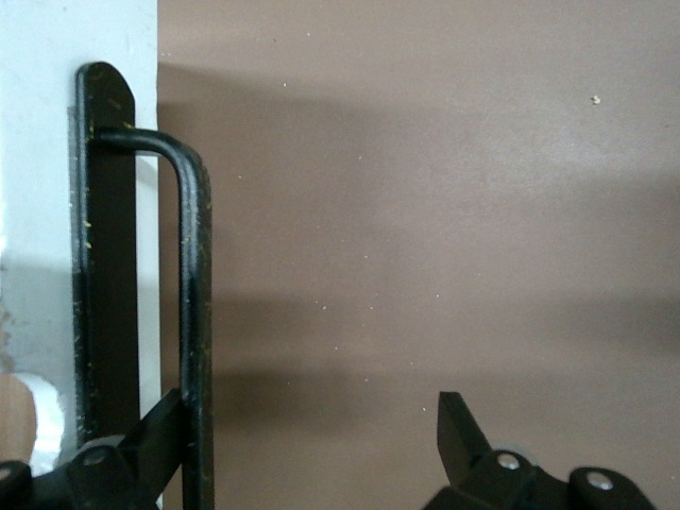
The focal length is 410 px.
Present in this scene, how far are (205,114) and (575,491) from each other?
288 millimetres

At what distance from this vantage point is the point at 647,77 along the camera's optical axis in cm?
26.8

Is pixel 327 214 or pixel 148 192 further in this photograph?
pixel 327 214

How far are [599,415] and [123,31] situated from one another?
0.35 m

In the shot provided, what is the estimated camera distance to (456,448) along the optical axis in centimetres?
12.5

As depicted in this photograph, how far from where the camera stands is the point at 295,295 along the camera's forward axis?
29.0 cm

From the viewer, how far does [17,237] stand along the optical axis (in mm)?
117

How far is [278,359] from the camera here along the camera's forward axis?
0.961 feet

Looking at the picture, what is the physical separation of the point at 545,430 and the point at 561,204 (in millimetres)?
157

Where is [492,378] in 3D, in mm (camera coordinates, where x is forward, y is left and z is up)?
(285, -104, -83)

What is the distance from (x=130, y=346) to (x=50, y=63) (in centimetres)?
9.7

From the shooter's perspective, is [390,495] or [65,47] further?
[390,495]

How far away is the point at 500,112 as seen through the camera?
275 mm

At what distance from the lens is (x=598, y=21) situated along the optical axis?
268mm

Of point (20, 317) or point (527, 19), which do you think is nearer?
point (20, 317)

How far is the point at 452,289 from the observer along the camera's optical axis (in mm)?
283

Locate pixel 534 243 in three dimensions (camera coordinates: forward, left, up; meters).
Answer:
(0.278, -0.130, 0.011)

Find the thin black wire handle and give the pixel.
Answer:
[194, 318]
